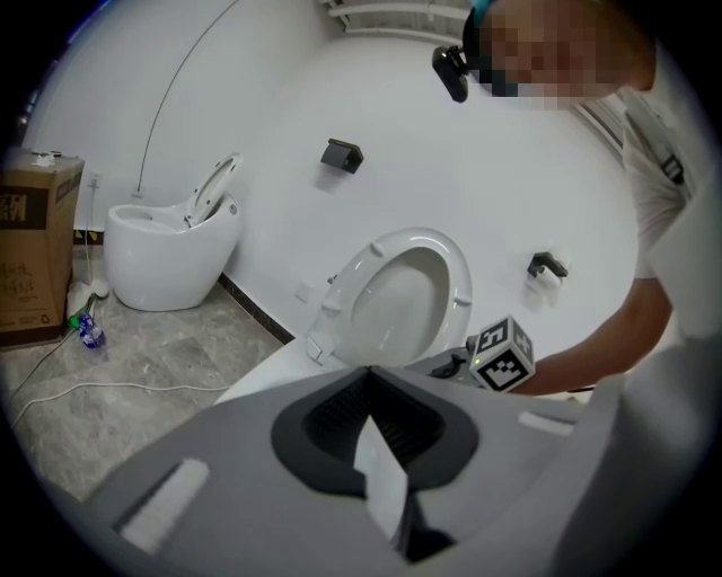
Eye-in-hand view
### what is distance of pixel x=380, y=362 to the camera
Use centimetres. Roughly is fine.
About 43 centimetres.

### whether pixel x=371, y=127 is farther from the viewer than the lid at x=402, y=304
yes

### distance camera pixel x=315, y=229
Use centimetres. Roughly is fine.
83 centimetres or so.

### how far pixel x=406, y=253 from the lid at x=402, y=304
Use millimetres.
approx 139 millimetres

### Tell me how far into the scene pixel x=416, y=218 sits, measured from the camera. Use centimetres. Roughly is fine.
Its depth is about 72 centimetres.

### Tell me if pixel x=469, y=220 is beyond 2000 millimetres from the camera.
no

